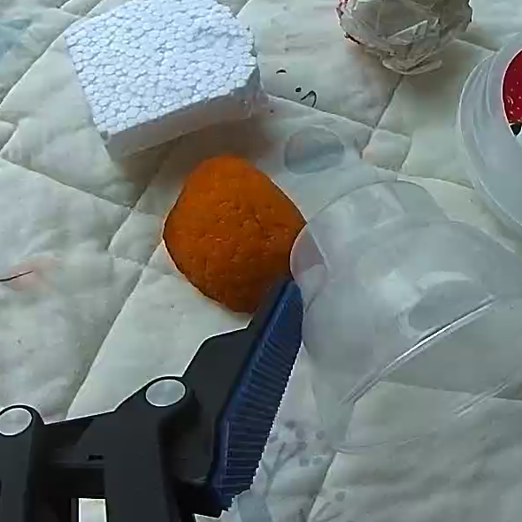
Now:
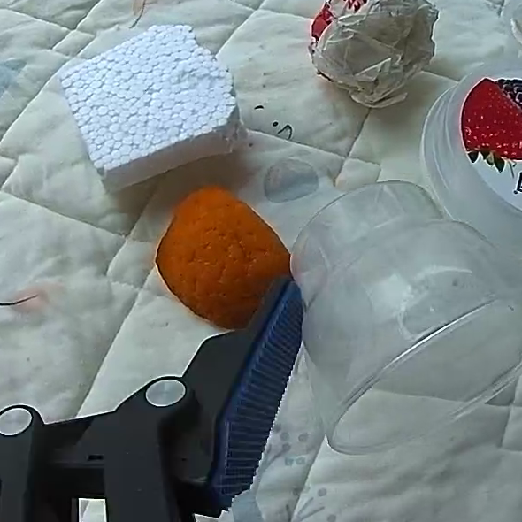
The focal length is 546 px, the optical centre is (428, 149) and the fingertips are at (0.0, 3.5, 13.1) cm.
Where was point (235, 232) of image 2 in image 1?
[251, 205]
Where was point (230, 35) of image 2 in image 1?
out of view
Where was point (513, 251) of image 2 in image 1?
out of view
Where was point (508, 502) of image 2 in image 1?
out of view
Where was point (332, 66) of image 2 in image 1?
[362, 28]
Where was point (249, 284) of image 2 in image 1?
[263, 264]
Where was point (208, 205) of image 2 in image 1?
[222, 175]
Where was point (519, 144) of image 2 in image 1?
out of view
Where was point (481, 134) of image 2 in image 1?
out of view
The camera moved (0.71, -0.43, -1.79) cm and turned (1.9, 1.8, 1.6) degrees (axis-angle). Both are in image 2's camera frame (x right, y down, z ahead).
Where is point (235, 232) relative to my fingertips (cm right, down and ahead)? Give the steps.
In image 1: (251, 205)
Lens distortion: too large to triangulate
Estimated depth ≈ 16.9 cm
Right of the camera ≈ -6.3 cm
Down from the camera ≈ 2.7 cm
From the fingertips = (right, down, depth) - fingertips = (-6.3, 2.7, 16.9) - (0.0, 3.5, 13.1) = (-6.3, -0.8, 3.8) cm
Would the fingertips close on that exact spot? no
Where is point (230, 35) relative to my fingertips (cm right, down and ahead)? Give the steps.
In image 1: out of view, so can't triangulate
Estimated depth ≈ 24.9 cm
Right of the camera ≈ -9.6 cm
Down from the camera ≈ -5.5 cm
From the fingertips = (right, down, depth) - fingertips = (-9.6, -5.5, 24.9) - (0.0, 3.5, 13.1) = (-9.6, -9.0, 11.8) cm
Would the fingertips close on that exact spot? no
